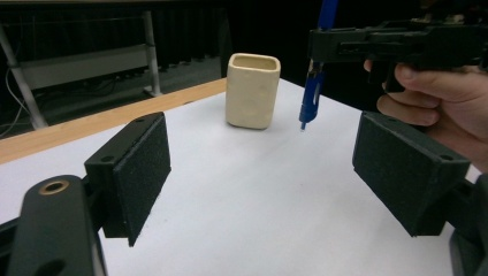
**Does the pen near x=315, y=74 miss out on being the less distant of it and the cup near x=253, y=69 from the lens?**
no

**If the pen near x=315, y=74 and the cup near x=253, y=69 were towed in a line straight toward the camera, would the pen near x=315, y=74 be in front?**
yes

